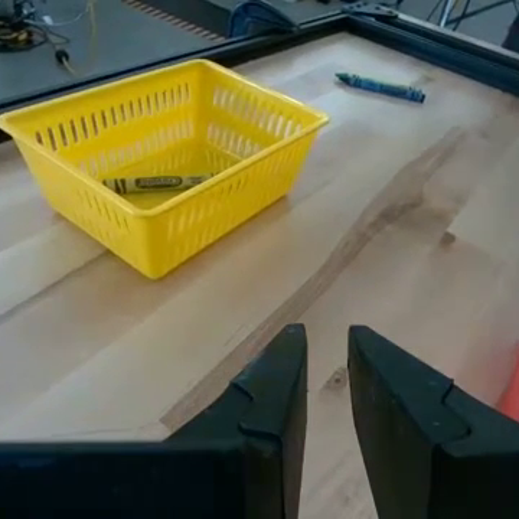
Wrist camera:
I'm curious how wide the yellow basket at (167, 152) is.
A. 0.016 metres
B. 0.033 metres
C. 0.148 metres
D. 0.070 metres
C
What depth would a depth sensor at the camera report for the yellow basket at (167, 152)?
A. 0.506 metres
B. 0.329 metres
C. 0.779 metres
B
